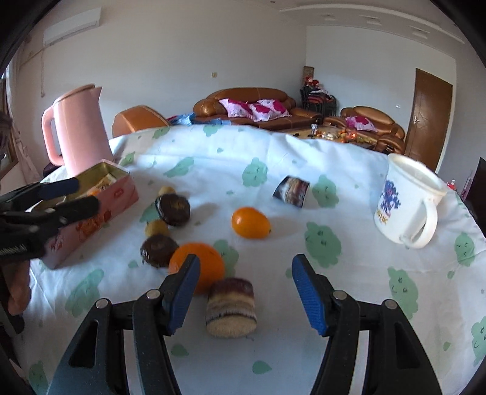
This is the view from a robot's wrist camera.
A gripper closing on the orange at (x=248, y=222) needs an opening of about 4.0 cm.
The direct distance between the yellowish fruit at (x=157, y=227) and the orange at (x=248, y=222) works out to 9.9 cm.
